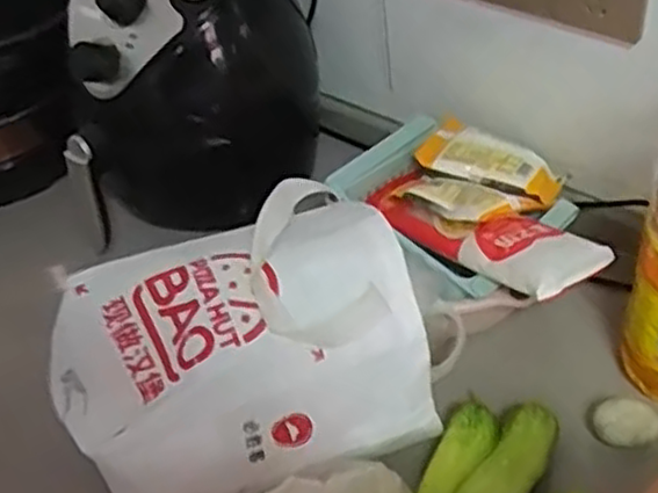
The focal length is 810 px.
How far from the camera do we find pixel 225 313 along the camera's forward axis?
63.0 cm

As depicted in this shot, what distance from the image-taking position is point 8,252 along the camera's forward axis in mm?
1096

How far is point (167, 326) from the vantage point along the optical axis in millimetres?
646

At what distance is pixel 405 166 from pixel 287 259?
0.809ft

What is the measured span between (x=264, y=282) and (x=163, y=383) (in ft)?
0.347

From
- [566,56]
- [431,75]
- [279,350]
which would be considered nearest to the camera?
[279,350]

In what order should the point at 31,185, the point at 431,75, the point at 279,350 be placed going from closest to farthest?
the point at 279,350, the point at 431,75, the point at 31,185

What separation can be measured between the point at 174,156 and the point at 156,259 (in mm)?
183

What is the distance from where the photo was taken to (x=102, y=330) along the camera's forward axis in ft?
2.174

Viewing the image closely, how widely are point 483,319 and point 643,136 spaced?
23.6cm

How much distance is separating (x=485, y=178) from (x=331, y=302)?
0.248 meters

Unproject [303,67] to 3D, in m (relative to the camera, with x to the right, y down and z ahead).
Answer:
(-0.029, -0.206, 0.928)

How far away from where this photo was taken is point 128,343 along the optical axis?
64.8 cm

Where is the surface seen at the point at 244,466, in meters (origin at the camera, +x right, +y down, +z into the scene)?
(-0.065, 0.170, 0.649)

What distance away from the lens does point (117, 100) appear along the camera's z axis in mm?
851

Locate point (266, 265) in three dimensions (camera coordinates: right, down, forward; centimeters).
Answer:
(-4.8, 1.4, 63.3)

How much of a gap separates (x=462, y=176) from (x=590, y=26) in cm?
19.1

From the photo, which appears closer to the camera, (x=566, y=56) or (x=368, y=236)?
(x=368, y=236)

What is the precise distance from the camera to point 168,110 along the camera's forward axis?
85.2 centimetres

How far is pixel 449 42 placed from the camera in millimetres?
888

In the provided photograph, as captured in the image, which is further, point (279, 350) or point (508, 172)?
point (508, 172)

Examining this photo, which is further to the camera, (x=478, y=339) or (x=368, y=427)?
(x=478, y=339)

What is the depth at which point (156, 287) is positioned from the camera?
2.154 feet
